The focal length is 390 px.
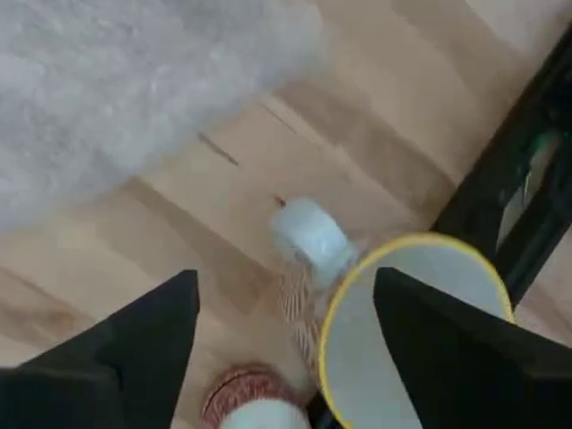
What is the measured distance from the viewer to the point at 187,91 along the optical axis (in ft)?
0.752

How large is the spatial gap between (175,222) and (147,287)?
44 mm

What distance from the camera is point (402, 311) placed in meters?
0.092

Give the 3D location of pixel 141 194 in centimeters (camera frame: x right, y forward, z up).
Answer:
(-8.8, 22.6, 1.2)

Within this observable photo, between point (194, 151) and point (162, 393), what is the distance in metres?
0.178

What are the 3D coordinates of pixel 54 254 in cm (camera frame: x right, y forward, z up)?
(-13.8, 21.7, -2.4)

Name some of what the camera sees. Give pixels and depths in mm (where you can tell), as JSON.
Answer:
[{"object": "desk", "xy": [165, 238], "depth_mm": 231}, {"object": "small white cylinder", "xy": [310, 232]}, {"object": "bubble wrap", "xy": [45, 97], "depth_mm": 210}]

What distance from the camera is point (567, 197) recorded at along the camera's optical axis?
0.283 metres

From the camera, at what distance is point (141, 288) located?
0.753 ft

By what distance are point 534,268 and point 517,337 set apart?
249 mm

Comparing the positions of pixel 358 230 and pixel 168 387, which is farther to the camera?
pixel 358 230

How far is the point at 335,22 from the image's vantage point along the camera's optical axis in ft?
0.815

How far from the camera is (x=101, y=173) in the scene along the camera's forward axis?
22.0 centimetres

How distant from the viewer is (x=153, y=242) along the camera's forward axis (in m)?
0.229

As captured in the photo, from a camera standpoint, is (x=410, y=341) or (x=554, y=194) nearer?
(x=410, y=341)

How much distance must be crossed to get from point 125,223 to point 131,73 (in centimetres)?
8.9

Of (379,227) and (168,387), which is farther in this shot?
(379,227)

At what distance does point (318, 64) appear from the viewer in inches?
9.74
